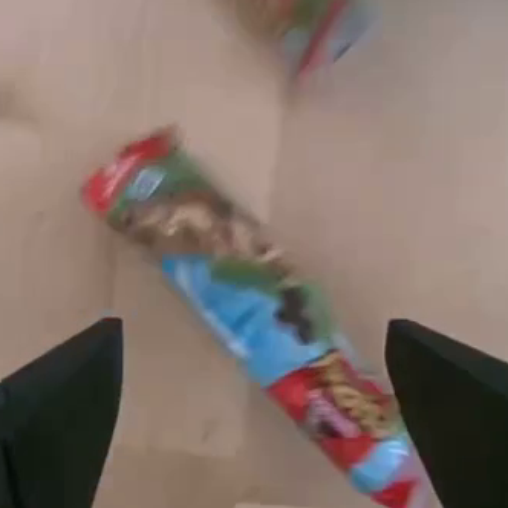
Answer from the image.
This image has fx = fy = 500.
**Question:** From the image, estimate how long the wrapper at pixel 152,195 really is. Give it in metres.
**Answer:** ~0.126m

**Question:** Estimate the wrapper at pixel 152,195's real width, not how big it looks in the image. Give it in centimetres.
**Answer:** ~3.0cm

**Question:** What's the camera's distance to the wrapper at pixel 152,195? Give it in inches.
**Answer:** ~5.4in

